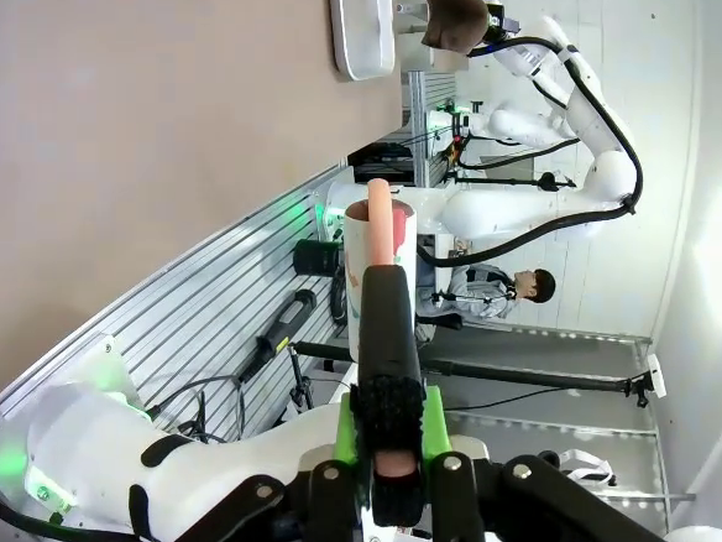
(1) How far away does the point at (658, 267) sit from the point where this was shot, in meters?
Solution: The camera is 3.45 m from the point at (658, 267).
(2) distance camera the roller near (373, 248)
[meters]
Solution: About 0.21 m.
(3) Camera-to-point at (459, 285) range, in meters?
Solution: Depth: 2.86 m.
(4) Given 0.2 m, is the point at (284, 454) nearer the camera than that?
Solution: Nope
